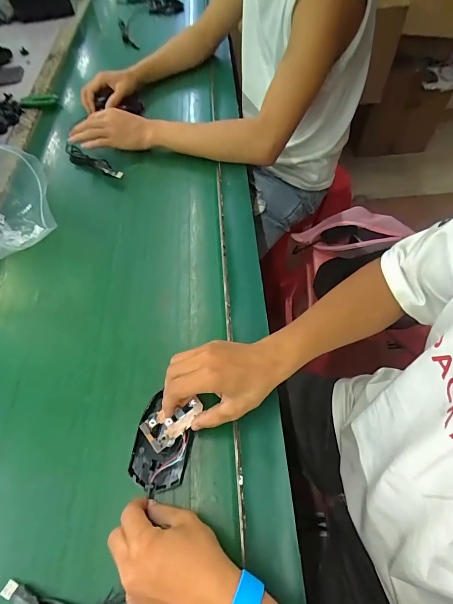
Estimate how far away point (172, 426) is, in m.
0.374
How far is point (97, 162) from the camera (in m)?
0.651
